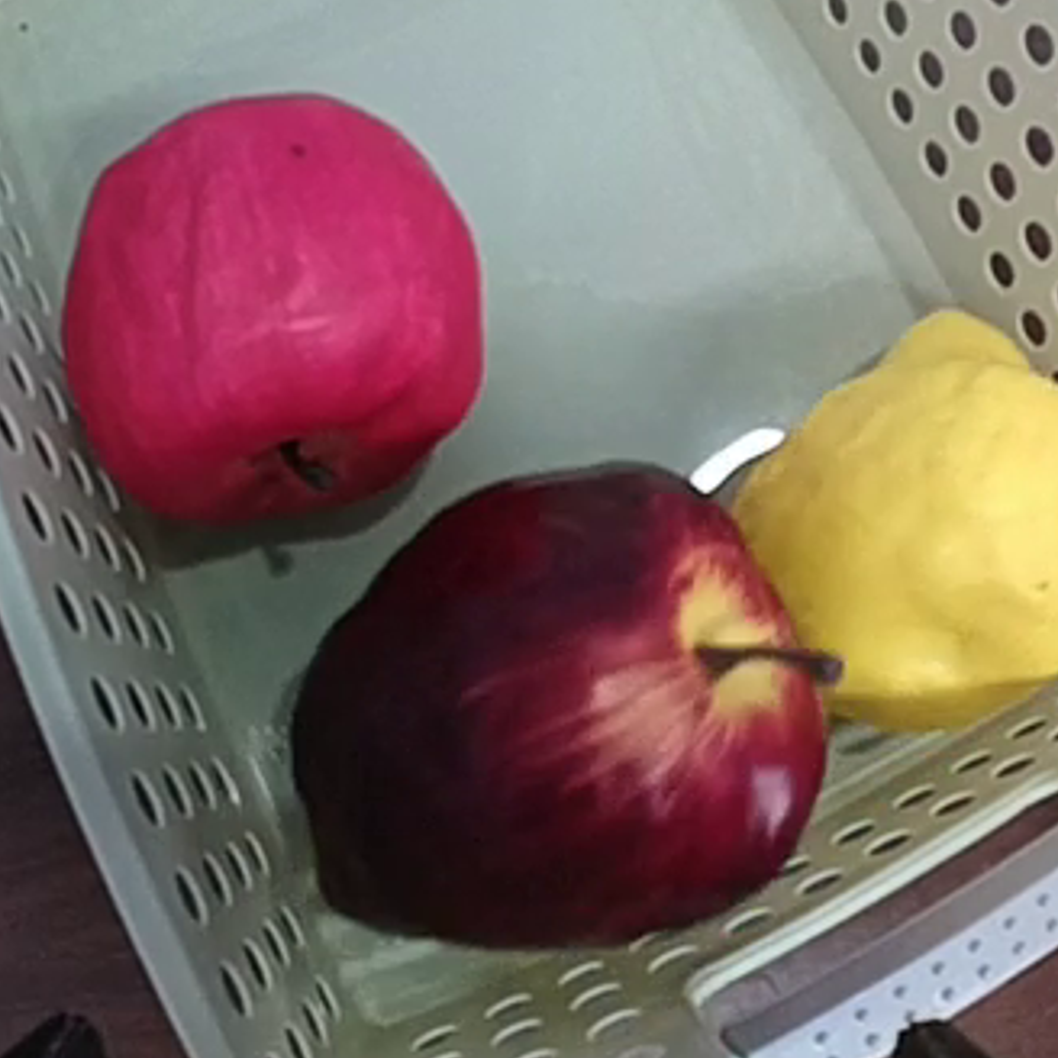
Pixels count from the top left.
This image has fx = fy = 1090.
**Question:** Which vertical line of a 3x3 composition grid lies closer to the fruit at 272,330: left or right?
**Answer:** left

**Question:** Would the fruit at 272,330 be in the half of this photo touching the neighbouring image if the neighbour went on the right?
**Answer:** no

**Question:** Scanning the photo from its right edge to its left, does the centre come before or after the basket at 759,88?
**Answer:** after

